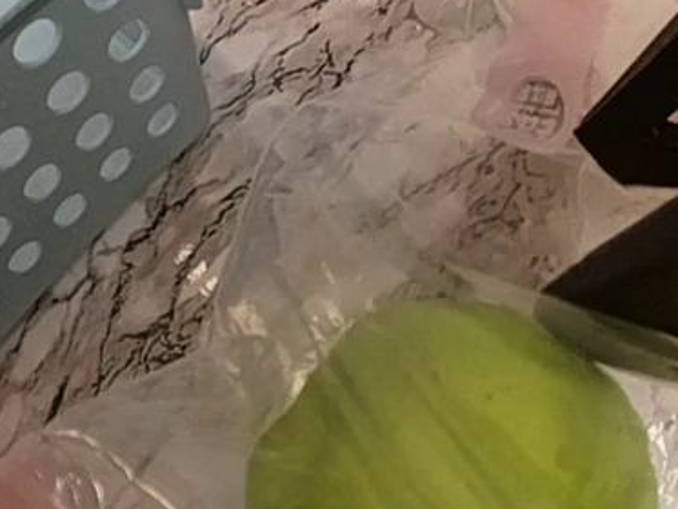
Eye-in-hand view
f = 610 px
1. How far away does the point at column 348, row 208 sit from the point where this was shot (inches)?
6.1 in
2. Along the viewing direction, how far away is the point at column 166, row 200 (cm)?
15.7 cm
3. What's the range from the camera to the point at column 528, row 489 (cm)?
7.2 cm
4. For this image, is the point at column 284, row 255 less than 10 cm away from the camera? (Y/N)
N
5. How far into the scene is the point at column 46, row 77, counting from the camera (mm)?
97 mm
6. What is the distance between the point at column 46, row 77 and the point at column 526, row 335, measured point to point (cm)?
9.0 cm
